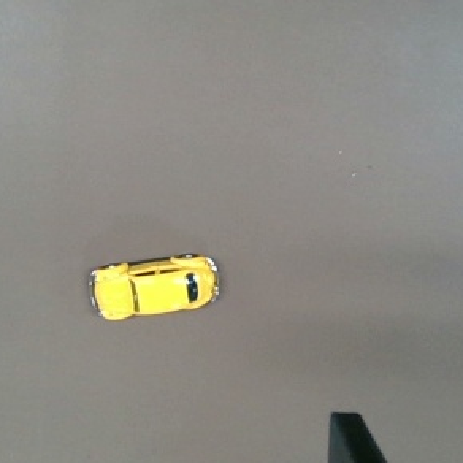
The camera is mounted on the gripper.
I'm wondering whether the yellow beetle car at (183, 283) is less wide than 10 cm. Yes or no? yes
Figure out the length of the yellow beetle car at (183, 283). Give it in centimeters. Best guess, 11.2 cm.
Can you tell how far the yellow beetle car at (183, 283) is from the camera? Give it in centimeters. It's about 52.0 cm away.
